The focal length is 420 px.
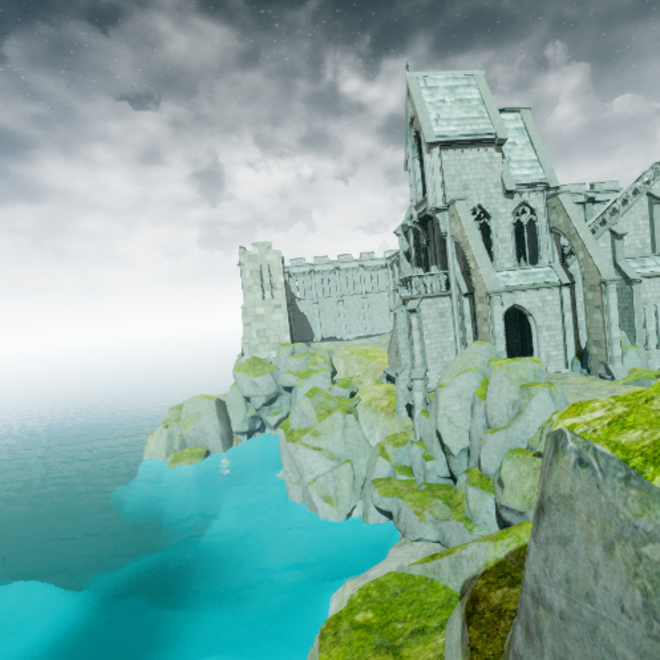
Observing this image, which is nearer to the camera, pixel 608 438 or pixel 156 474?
pixel 608 438

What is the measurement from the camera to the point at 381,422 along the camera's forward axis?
30936 millimetres

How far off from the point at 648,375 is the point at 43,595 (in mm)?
34614

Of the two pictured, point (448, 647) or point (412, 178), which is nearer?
point (448, 647)

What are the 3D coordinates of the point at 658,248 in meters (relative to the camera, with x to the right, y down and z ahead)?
(23.31, -5.74, 28.85)

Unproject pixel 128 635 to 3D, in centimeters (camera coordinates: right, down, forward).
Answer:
(-978, 1492, 2145)

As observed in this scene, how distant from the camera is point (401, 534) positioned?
78.1 ft

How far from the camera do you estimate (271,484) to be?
115ft

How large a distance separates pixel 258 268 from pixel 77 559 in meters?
38.0

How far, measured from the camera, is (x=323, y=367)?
4591cm

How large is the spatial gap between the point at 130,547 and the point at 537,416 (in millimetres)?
38618

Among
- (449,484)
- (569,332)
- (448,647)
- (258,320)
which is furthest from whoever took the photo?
(258,320)

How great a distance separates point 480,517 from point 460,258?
51.7ft

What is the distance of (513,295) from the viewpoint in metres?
27.1

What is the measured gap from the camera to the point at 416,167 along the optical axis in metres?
29.9

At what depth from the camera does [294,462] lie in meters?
29.5

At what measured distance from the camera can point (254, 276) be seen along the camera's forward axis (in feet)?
162

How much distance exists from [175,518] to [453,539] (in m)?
26.8

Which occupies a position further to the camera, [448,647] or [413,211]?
[413,211]

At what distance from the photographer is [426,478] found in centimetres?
2396

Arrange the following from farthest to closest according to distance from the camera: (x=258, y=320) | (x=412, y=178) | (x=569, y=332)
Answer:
1. (x=258, y=320)
2. (x=412, y=178)
3. (x=569, y=332)

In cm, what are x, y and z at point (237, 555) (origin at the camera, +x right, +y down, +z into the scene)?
(-600, 1481, 2838)

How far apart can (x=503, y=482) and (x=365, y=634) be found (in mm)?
12589
